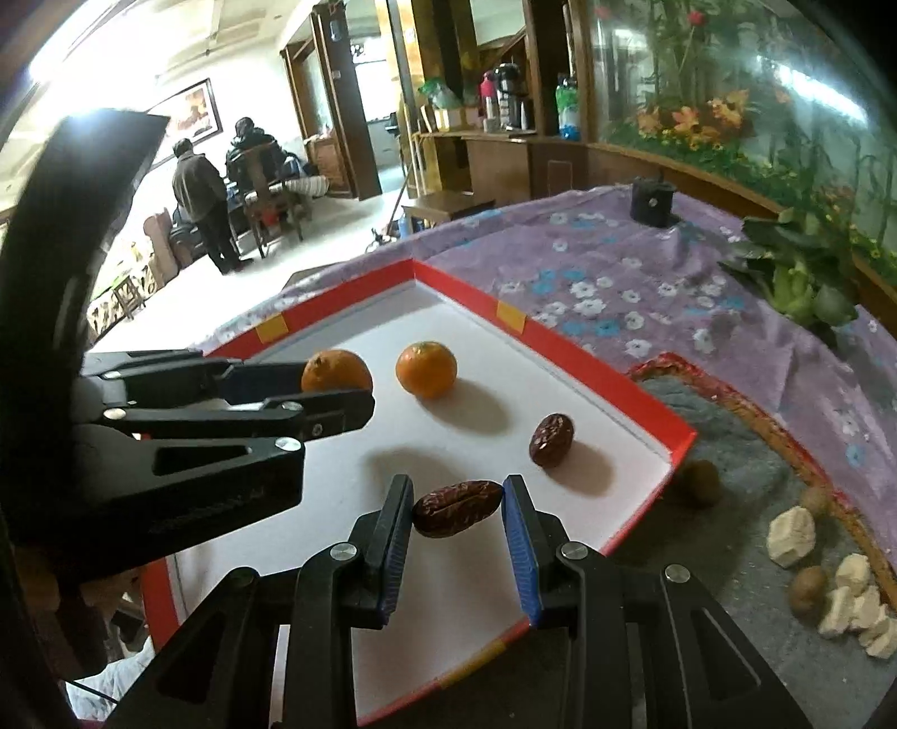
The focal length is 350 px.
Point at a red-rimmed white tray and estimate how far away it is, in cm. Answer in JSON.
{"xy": [456, 613], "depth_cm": 12.1}
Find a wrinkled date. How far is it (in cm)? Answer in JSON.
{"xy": [449, 510], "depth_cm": 10.9}
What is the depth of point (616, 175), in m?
1.032
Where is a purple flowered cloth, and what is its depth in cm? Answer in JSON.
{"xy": [633, 292], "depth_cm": 26.6}
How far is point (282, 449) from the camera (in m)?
0.081
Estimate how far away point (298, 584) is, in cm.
6.2
